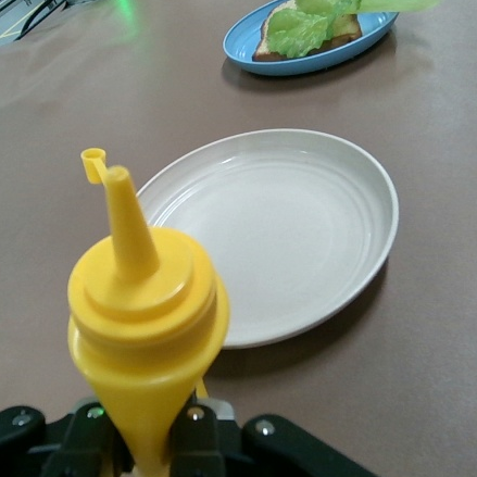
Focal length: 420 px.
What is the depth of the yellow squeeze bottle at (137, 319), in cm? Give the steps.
Real size ≈ 4.1 cm
Opposite edges: (71, 313), (226, 329)
Size in the image = √((226 − 71)² + (329 − 313)²) = 156 px
Depth = focal length × real size / size in the image = 420 × 4.1 / 156 = 11.0 cm
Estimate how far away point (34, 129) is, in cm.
58.0
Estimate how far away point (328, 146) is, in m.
0.320
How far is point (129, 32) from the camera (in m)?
0.742
